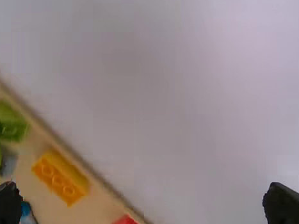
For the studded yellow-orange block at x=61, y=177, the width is 4 centimeters.
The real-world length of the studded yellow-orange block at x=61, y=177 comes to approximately 6 centimeters.
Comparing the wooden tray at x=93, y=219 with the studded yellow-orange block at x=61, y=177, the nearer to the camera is the studded yellow-orange block.
